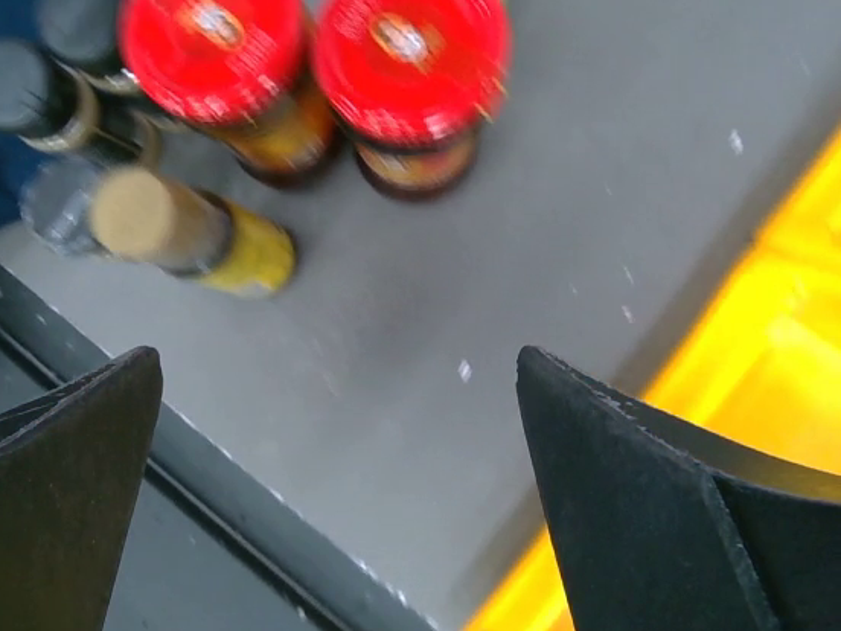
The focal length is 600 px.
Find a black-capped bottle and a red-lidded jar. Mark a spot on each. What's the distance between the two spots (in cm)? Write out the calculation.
Black-capped bottle: at (20, 92), depth ≈ 24.7 cm
Red-lidded jar: at (412, 41), depth ≈ 19.7 cm
Gap in the image plane ≈ 15.8 cm
Depth gap = 24.7 − 19.7 = 5.0 cm
Straight-line distance = √(gap in the image plane² + depth gap²) = √(15.8² + 5.0²) = 16.6 cm
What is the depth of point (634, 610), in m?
0.089
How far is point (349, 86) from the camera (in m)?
0.199
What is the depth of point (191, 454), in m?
0.344
